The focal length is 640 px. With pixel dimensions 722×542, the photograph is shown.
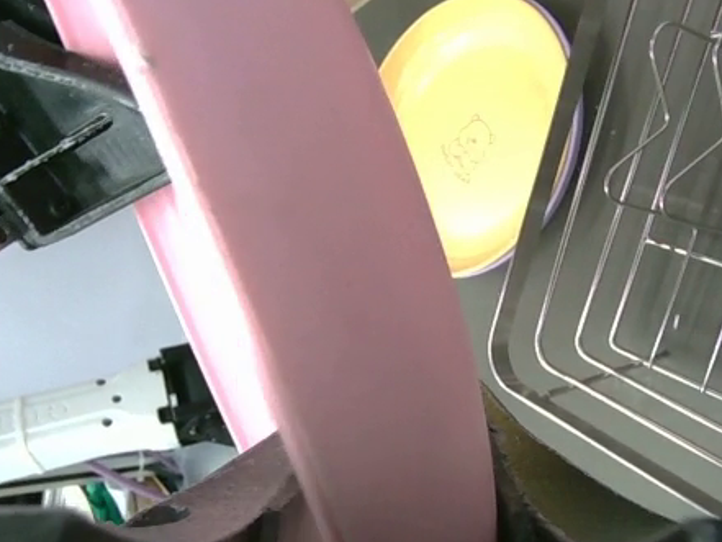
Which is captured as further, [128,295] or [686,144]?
[128,295]

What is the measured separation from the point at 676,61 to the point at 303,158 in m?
0.351

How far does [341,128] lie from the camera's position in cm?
7.9

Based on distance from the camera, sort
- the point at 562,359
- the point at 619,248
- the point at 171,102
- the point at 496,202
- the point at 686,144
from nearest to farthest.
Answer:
the point at 171,102 → the point at 686,144 → the point at 619,248 → the point at 562,359 → the point at 496,202

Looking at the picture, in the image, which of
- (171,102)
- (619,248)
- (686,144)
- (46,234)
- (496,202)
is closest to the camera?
(171,102)

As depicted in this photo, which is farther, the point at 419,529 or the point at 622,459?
the point at 622,459

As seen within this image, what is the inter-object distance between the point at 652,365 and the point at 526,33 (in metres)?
0.228

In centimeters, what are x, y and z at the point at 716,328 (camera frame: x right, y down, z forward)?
(19.0, 3.0, 32.5)

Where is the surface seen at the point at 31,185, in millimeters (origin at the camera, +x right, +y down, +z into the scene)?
(-106, -27, 217)

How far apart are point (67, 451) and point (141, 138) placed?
398 mm

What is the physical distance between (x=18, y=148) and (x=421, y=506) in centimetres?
19.3

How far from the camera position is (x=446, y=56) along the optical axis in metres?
0.484

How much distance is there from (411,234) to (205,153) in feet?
0.087

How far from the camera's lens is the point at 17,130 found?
8.55 inches

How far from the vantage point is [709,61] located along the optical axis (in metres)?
0.337

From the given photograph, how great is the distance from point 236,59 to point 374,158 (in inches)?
0.76

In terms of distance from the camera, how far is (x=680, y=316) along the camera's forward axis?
1.121 ft

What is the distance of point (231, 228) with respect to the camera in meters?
0.072

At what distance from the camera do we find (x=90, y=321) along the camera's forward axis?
0.820m

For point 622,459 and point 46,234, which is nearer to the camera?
point 46,234

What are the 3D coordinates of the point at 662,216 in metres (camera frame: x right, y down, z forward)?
(0.171, -0.031, 0.351)

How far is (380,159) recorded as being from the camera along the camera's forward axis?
0.081 m

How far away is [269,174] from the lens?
0.074 metres
